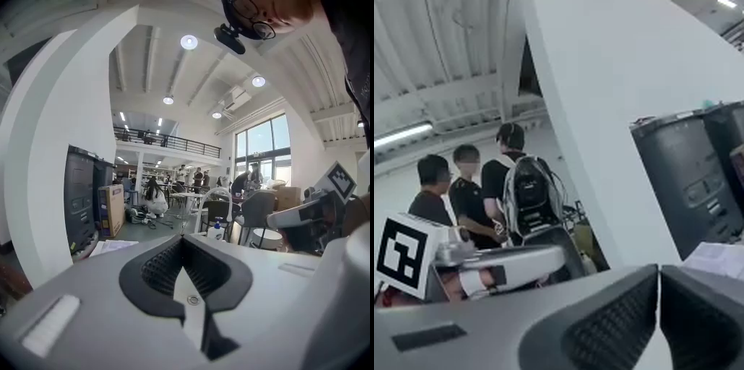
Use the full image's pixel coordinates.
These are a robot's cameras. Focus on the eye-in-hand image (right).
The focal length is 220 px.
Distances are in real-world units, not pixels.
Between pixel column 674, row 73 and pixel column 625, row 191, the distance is 1.77 m.
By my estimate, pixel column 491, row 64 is 2.71 m from the camera.
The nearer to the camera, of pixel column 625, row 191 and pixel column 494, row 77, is pixel column 625, row 191.
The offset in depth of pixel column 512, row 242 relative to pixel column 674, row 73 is -0.45 m.
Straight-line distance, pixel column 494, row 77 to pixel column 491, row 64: 0.22 m.
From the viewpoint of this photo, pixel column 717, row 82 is 2.03 m away.
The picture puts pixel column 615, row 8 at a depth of 1.80 m.
